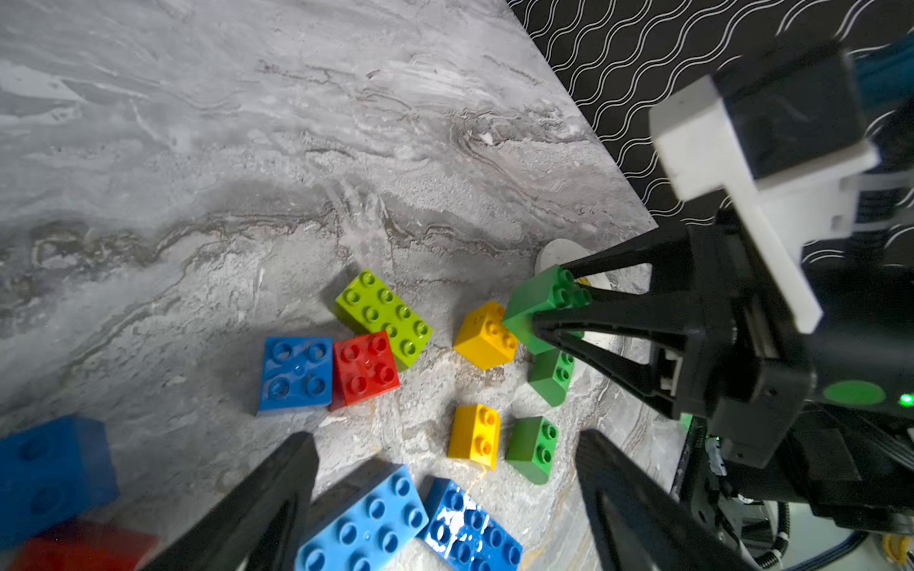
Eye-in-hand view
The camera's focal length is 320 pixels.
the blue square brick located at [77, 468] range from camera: 4.4 in
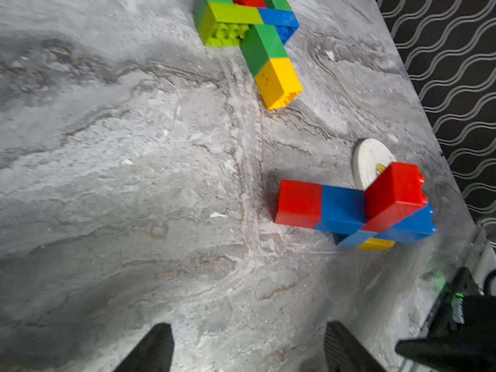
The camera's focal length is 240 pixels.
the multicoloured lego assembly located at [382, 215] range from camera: 7.5 in
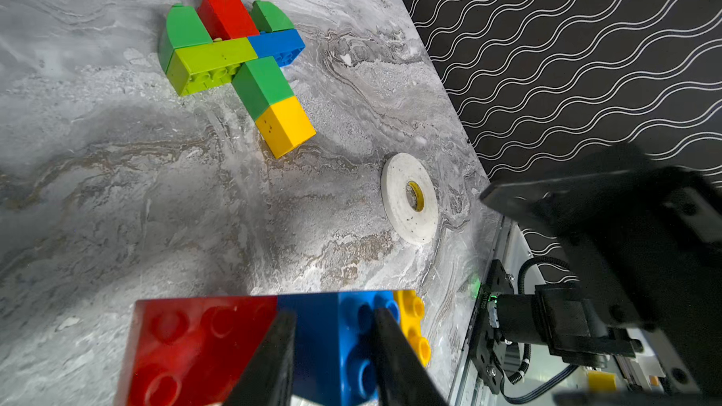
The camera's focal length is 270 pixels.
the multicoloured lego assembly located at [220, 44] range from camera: 8.0 in
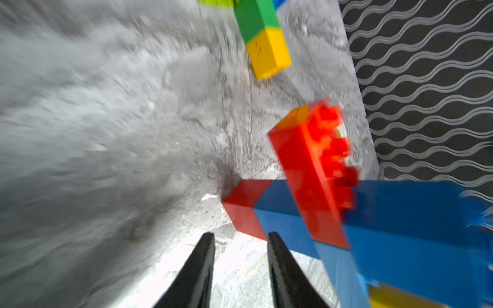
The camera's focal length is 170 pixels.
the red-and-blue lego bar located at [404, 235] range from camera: 2.5 in
